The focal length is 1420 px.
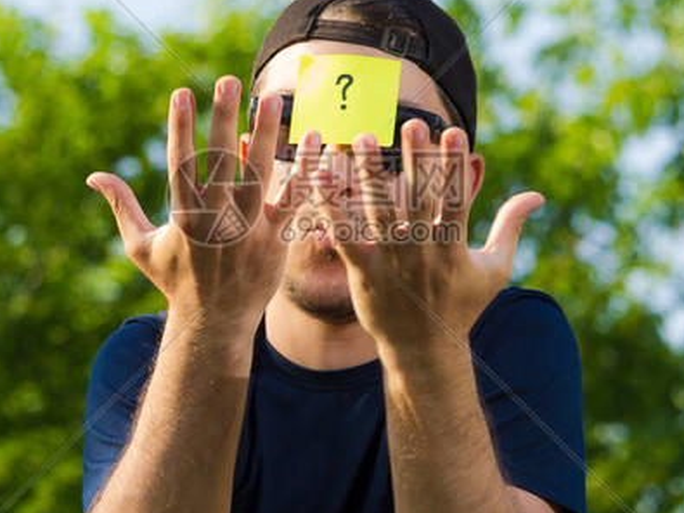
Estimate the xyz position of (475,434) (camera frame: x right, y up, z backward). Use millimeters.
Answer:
(221, -294, -2372)

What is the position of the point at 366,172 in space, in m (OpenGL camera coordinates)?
(0.04, 0.12, -2.10)

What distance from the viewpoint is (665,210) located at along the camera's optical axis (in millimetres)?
18324

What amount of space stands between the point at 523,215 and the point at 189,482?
730 mm

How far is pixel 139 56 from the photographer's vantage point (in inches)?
781

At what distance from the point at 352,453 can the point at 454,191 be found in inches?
34.2

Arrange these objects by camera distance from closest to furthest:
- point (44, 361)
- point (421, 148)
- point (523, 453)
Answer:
point (421, 148) → point (523, 453) → point (44, 361)

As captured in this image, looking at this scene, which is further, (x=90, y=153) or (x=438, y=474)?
(x=90, y=153)

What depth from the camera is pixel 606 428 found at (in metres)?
18.5

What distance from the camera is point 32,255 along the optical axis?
18193 mm

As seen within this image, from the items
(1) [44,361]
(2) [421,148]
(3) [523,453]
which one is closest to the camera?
(2) [421,148]

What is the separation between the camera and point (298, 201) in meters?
2.29

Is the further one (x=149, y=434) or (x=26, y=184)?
(x=26, y=184)

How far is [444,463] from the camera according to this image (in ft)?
7.73

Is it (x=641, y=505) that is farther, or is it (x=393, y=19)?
(x=641, y=505)

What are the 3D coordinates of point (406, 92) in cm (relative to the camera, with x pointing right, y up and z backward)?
(13, 34, -291)

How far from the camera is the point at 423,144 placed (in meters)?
2.09

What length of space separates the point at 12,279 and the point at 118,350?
15413mm

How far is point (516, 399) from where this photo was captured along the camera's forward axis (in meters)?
2.87

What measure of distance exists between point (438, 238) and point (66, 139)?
1672 centimetres

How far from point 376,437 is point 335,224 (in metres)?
0.76

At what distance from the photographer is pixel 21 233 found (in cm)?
1818

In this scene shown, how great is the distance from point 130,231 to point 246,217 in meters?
0.25
